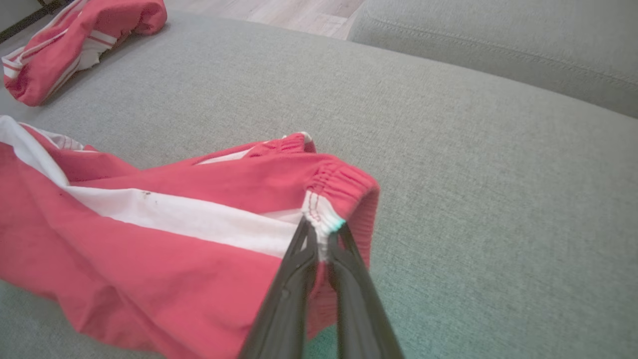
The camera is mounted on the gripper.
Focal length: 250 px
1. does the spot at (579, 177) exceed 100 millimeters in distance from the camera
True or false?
true
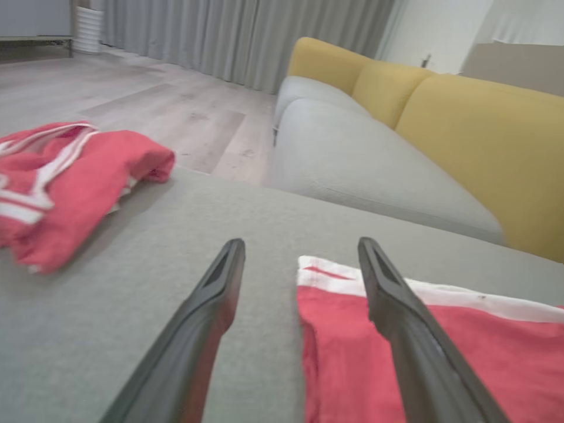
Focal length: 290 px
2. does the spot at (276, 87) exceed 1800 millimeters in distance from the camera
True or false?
true
